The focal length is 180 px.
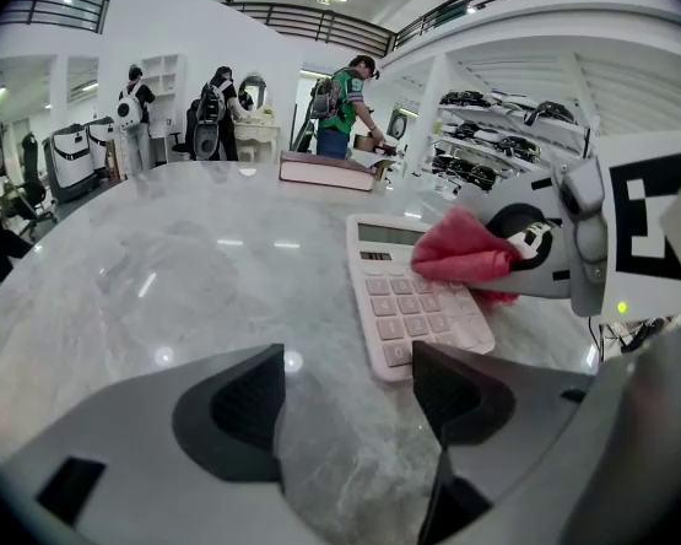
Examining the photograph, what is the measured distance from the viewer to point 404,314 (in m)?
0.131

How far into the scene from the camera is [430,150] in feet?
6.989

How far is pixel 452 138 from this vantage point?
162.5 cm

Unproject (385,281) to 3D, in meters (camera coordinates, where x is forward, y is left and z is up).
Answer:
(0.148, -0.037, -0.008)

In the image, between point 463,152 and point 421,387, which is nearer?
point 421,387

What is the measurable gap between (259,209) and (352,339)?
22.1 centimetres

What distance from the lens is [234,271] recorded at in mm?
153

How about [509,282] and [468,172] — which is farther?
[468,172]

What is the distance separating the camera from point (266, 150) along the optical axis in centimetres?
243.1

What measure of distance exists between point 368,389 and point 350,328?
0.148 feet

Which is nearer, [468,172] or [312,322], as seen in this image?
[312,322]

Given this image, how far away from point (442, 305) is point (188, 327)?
0.193m

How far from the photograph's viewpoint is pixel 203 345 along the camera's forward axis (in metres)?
0.101

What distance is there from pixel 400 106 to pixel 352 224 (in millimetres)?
5624

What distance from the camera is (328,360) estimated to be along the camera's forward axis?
115 millimetres

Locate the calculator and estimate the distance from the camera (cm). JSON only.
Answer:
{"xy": [419, 300], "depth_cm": 14.3}

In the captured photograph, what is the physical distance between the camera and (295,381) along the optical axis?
10.1 cm

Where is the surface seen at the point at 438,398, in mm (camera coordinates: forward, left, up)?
(65, -40, -54)
